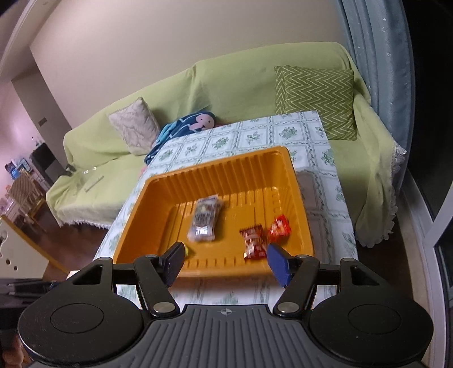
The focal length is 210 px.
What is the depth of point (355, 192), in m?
0.762
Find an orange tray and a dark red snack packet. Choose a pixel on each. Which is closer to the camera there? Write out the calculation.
Orange tray: pixel (257, 185), depth ≈ 37.2 cm
Dark red snack packet: pixel (279, 229), depth ≈ 27.0 cm
Comparison: 27.0 < 37.2
Closer: dark red snack packet
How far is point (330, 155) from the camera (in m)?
0.395
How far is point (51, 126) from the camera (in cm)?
238.1
